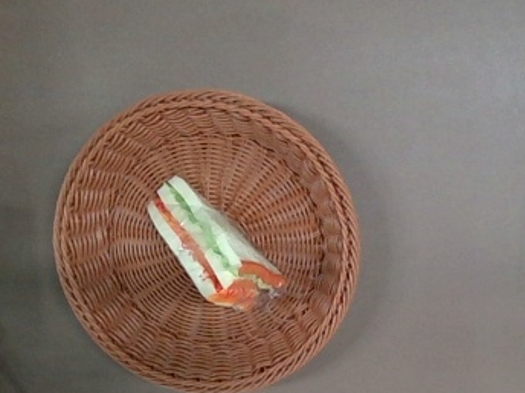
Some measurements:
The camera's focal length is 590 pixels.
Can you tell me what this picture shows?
A wrapped sandwich with green and orange-red filling lies in a round brown woven basket on a plain grey surface.
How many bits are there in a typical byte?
Eight bits
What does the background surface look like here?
A plain grey surface
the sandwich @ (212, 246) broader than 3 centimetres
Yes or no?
Yes.
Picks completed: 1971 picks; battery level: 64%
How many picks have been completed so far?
1971 picks
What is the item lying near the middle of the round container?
A sandwich
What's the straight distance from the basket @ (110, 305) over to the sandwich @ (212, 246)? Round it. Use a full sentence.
The straight-line distance between the basket @ (110, 305) and the sandwich @ (212, 246) is 14 centimetres.
